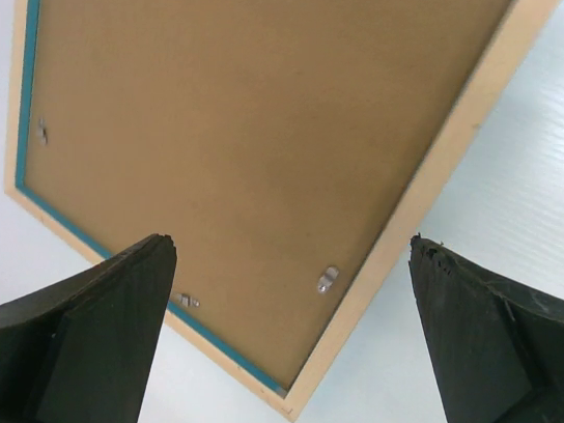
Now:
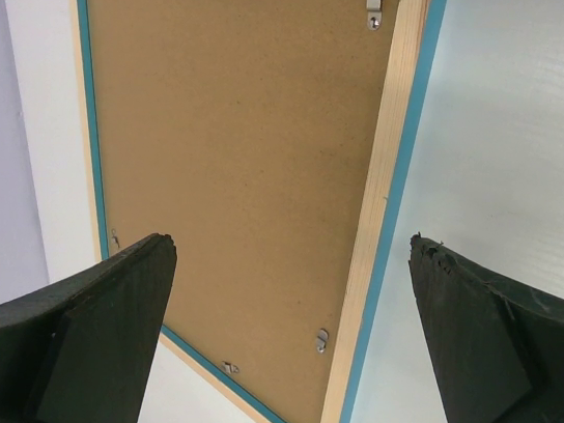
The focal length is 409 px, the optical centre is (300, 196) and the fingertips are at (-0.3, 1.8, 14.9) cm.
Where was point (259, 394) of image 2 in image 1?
[223, 332]
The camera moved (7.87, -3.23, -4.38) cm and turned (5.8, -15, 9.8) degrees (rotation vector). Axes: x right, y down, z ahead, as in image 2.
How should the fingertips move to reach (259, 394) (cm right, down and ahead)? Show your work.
In image 1: (223, 332)
Lens distortion: small
Corrected for the turn = (223, 332) rotated by (-5.8, 15, -9.8) degrees = (358, 381)
Disparity in x = 358 - 259 = 99 px
Pixels from centre = 358 - 300 = 58 px
Depth = (focal length · move right - pixels from centre · move ahead) / disparity = (409 · 7.87 - 58 · (-4.38)) / 99 = (3218.83 - (-254.04)) / 99 = 3472.87 / 99 = 35.1 cm
Right of the camera ≈ -3.6 cm
Down from the camera ≈ 17.2 cm
From the fingertips = (right, down, depth) - fingertips = (-3.6, 17.2, 35.1) - (-0.3, 1.8, 14.9) = (-3.3, 15.4, 20.2) cm
Would closing now pinch that exact spot? no
